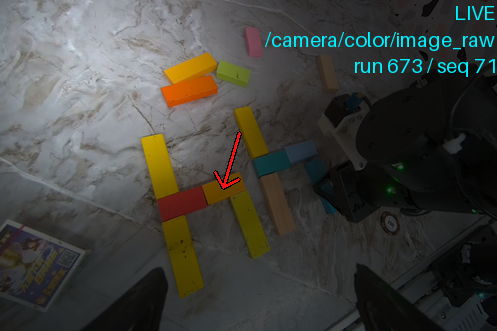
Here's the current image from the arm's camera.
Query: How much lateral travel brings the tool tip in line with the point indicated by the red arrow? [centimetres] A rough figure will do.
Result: Left: 5 cm
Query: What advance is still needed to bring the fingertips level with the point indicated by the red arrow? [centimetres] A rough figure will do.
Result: 18 cm
